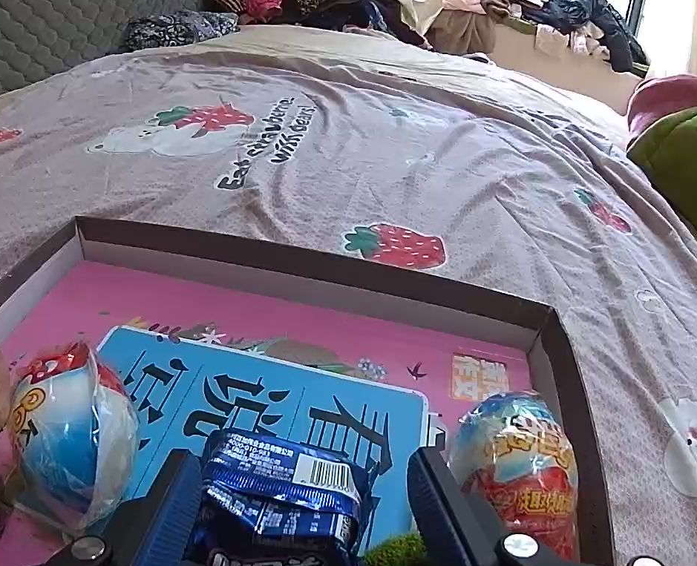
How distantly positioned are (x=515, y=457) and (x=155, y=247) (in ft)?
0.74

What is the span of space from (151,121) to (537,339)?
0.44m

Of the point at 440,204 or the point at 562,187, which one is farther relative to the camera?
the point at 562,187

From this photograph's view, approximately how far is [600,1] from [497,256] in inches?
112.03

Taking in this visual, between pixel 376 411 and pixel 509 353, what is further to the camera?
pixel 509 353

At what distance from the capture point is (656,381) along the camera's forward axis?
241 millimetres

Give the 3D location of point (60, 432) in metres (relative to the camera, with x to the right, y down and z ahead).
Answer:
(-0.089, 0.044, 0.115)

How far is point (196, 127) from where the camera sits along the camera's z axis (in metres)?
0.45

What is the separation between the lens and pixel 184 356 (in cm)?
21.0

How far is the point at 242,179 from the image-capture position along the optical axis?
365 mm

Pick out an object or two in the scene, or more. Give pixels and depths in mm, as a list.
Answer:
- shallow cardboard tray (312, 260): 252 mm
- red-and-gold wrapped egg (520, 458): 133 mm
- blue-and-white wrapped toy egg (74, 437): 116 mm

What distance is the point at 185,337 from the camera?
0.22m

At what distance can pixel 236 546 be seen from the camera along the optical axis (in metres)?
0.11

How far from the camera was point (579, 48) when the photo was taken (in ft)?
6.99

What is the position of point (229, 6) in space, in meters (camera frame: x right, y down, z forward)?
(-0.395, -1.016, 1.389)

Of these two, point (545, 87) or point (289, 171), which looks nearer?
point (289, 171)

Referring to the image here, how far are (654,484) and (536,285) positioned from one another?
16.6 cm

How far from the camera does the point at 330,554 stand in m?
0.11
